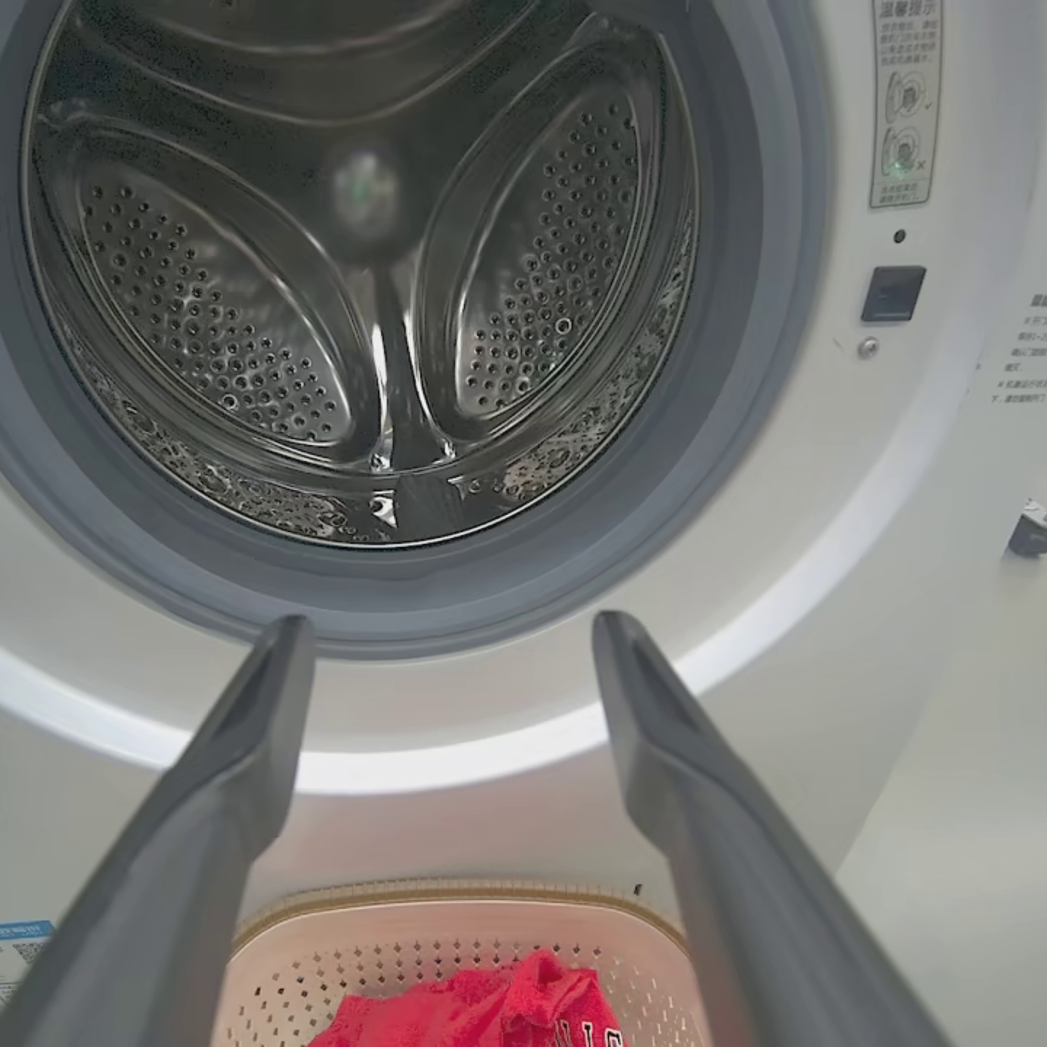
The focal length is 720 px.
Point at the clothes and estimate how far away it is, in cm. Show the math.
Location: (486, 1008)
Opposite edges: (345, 997), (605, 997)
Span in pixels = 605 - 345 = 260 px
Real span ≈ 12.3 cm
Depth = focal length · real span / span in pixels = 720 · 12.3 / 260 = 34.1 cm
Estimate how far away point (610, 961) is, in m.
0.320
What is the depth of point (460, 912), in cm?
31.9
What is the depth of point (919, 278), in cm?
24.8
